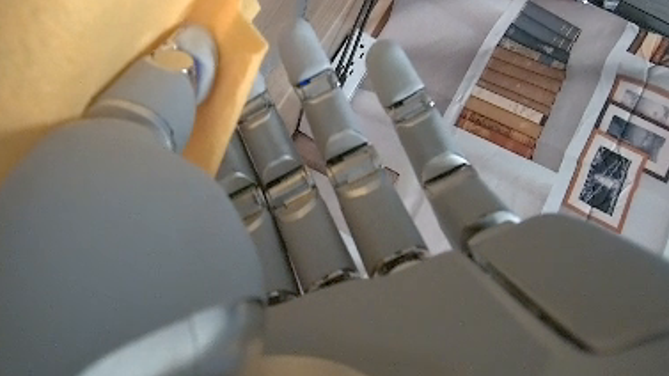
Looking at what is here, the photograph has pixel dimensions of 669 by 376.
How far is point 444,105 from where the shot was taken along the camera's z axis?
63.2 cm

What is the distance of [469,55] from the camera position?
658 millimetres

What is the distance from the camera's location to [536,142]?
2.019ft

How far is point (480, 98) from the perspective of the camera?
635 mm

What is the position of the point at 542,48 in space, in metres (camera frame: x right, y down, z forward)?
(0.303, -0.193, 0.663)

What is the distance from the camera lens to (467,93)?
2.095 ft

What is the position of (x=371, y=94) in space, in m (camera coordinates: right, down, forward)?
(0.052, -0.134, 0.637)

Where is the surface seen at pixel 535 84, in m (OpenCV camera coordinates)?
(0.285, -0.140, 0.644)

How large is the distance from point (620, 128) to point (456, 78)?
8.66 inches

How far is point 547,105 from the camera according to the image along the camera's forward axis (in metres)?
0.635

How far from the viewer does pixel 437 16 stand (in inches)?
25.73

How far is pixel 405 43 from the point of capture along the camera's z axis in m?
0.657

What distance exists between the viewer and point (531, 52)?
0.661m
